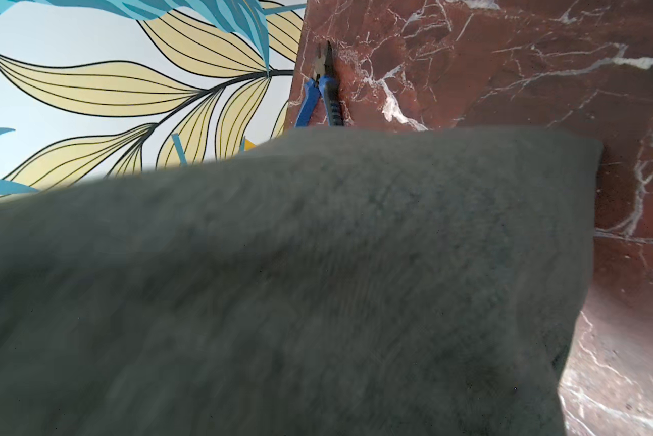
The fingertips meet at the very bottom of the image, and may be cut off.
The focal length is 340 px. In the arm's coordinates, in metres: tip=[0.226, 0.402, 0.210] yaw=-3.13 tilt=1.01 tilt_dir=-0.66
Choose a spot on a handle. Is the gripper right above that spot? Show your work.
Handle: pixel (327, 83)
Going straight down, the gripper lands at: (586, 334)
Offset right in the image ≈ -0.246 m
Offset up in the image ≈ 0.242 m
Image right, in the arm's axes = (cos(yaw), sin(yaw)) = (cos(-3.13), sin(-3.13)) = (-1.000, -0.012)
Image up, in the arm's axes = (-sin(yaw), cos(yaw)) = (0.012, -1.000)
Move = offset right × image right + offset up × image up = -0.246 × (-1.000, -0.012) + 0.242 × (0.012, -1.000) = (0.249, -0.239) m
New position = tip + move = (0.226, 0.402) + (0.249, -0.239) = (0.475, 0.163) m
Length of the move = √(0.249² + (-0.239)²) = 0.345 m
Lined up (within 0.02 m)? 0.345 ≥ 0.02, so no
